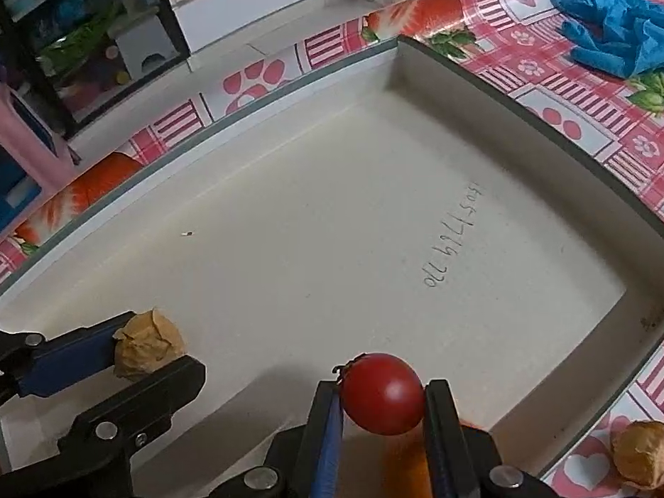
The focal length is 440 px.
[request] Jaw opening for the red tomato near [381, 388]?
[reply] 2.2 cm
